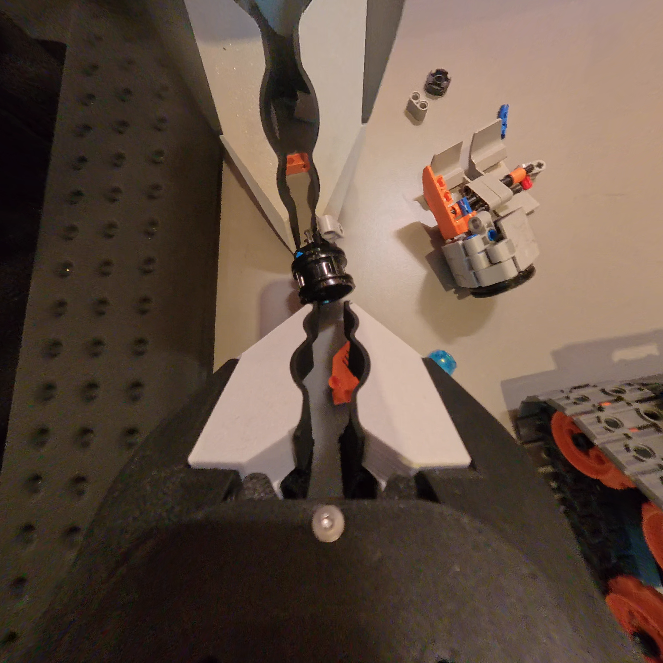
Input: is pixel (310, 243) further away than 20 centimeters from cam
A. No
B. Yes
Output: A. No
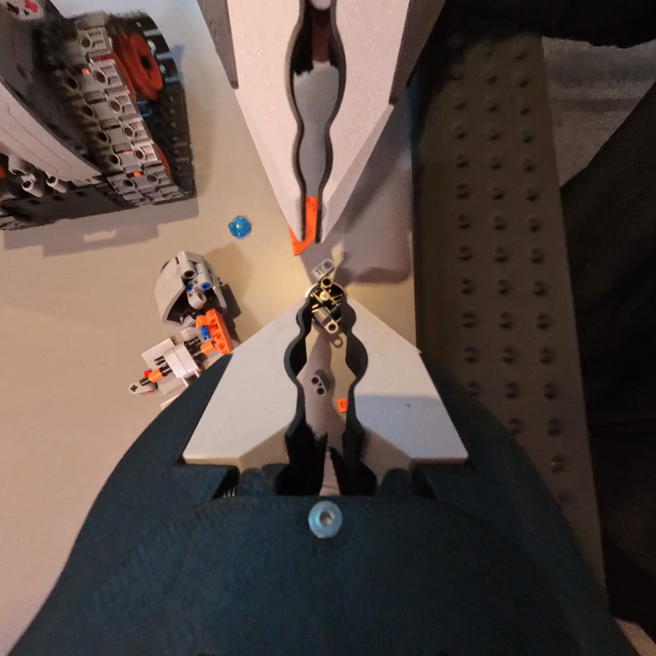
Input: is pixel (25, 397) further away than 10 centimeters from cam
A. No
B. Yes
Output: B. Yes
